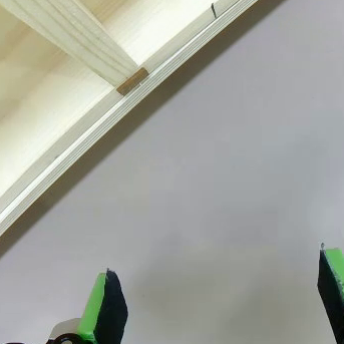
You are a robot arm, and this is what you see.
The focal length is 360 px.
is point x=340, y=20 more distant from the lens than point x=116, y=23
Write 1 for yes and 0 for no.
=> 1
Order point x=251, y=321 and point x=203, y=3 by distance to the camera: which is closest? Answer in a sentence.
=> Between point x=251, y=321 and point x=203, y=3, the one closer to the camera is point x=203, y=3.
nearer the camera? point x=307, y=155 or point x=99, y=164
Answer in a sentence.
=> Between point x=307, y=155 and point x=99, y=164, the lens is nearest to point x=307, y=155.
Straight-line distance, the shelf at pixel x=12, y=117 to point x=203, y=3? Round it. Answer in a sentence.
=> The vector from the shelf at pixel x=12, y=117 to point x=203, y=3 has a length of 13 cm.
Of the shelf at pixel x=12, y=117 and point x=109, y=169, which one is farther from the camera? Answer in a sentence.
=> Between the shelf at pixel x=12, y=117 and point x=109, y=169, the one that lies farther from the camera is point x=109, y=169.
